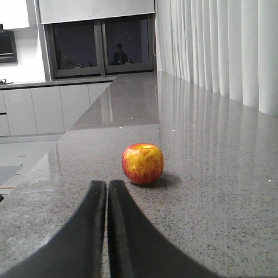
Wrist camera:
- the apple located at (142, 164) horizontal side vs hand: right
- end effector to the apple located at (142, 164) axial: 31.3 cm
